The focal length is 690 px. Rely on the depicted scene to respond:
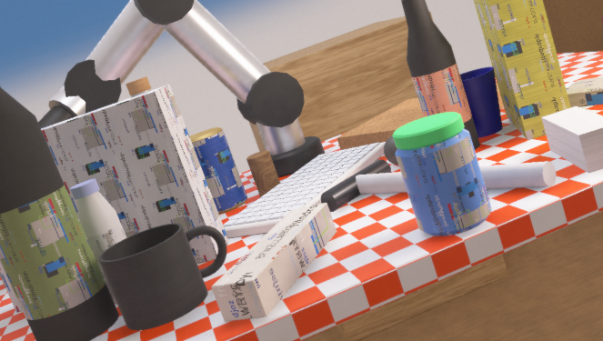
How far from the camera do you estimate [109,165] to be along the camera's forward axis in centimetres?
81.4

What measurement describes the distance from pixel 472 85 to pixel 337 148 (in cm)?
33.5

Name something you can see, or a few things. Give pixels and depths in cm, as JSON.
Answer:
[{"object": "box", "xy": [274, 264], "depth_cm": 64.1}, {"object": "jar", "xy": [442, 175], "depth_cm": 63.3}, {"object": "block", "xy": [586, 138], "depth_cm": 68.3}, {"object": "bottle", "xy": [26, 212], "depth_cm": 66.8}]

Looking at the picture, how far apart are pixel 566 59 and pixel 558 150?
0.60 m

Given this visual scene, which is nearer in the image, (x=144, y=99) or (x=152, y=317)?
(x=152, y=317)

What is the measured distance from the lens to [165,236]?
74.6 centimetres

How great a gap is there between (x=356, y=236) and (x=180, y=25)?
1.704 ft

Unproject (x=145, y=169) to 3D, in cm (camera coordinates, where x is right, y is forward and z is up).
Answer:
(-18.6, 80.9, 0.1)

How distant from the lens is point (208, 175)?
1020mm

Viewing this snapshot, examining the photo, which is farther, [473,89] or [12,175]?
[473,89]

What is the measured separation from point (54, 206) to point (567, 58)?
3.282ft

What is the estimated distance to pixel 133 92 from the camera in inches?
35.74

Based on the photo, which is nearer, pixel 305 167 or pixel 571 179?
pixel 571 179

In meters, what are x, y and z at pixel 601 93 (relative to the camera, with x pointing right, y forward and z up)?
(0.392, 0.912, 0.101)

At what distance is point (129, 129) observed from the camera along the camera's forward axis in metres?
0.80

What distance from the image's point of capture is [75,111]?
110.4 cm

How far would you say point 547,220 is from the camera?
65.3cm

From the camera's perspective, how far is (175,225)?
727mm
